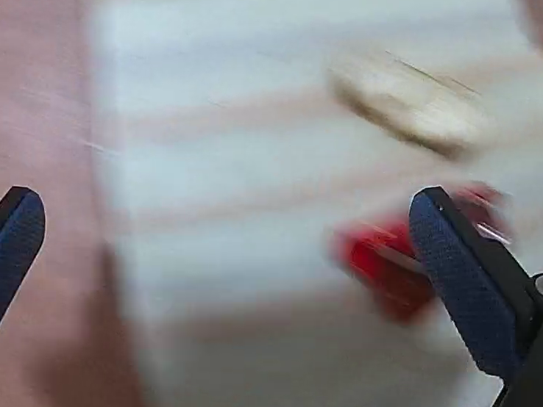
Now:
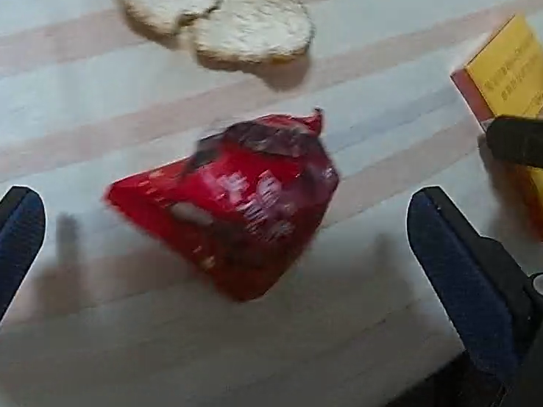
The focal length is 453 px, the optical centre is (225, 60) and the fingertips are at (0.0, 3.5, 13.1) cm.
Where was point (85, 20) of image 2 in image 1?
[308, 93]
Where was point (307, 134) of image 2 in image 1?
[476, 201]
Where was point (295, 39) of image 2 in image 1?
[469, 126]
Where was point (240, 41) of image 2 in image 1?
[432, 124]
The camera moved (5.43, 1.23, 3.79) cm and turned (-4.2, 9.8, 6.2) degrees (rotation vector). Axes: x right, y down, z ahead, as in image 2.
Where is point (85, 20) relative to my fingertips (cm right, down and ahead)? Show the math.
Match in image 1: (308, 93)
Lens distortion: small
Corrected for the turn = (308, 93) rotated by (4.2, -9.8, -6.2) degrees = (231, 55)
Parallax in x = 231 - 85 = 146 px
Pixels from centre = 231 - 225 = 6 px
Depth = (focal length * move right - pixels from centre * move ahead) / parallax = (453 * 5.43 - 6 * 3.79) / 146 = (2459.79 - 22.74) / 146 = 2437.05 / 146 = 16.7 cm
Right of the camera ≈ -5.3 cm
Down from the camera ≈ -1.6 cm
From the fingertips = (right, down, depth) - fingertips = (-5.3, -1.6, 16.7) - (0.0, 3.5, 13.1) = (-5.3, -5.1, 3.6) cm
Between the fingers? no
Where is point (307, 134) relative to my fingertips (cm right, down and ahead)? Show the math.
Match in image 1: (476, 201)
Lens distortion: too large to triangulate
Depth ≈ 14.0 cm
Right of the camera = (x - centre x) * depth / focal length = (307 - 225) * 14.0 / 453 = 2.5 cm
Down from the camera = (y - centre y) * depth / focal length = (134 - 60) * 14.0 / 453 = 2.3 cm
From the fingertips = (right, down, depth) - fingertips = (2.5, 2.3, 14.0) - (0.0, 3.5, 13.1) = (2.5, -1.2, 0.9) cm
Between the fingers? maybe
